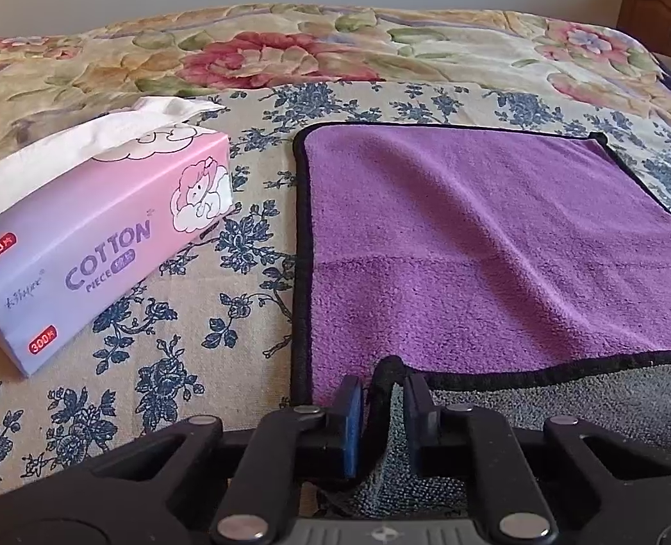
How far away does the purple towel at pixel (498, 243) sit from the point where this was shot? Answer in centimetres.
approximately 25.8 centimetres
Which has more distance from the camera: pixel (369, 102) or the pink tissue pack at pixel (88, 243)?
pixel (369, 102)
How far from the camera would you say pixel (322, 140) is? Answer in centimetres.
approximately 36.9 centimetres
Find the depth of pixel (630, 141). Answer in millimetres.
approximately 446 millimetres
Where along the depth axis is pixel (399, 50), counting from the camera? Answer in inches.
approximately 27.2 inches
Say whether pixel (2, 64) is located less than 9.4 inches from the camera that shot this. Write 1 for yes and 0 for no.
0
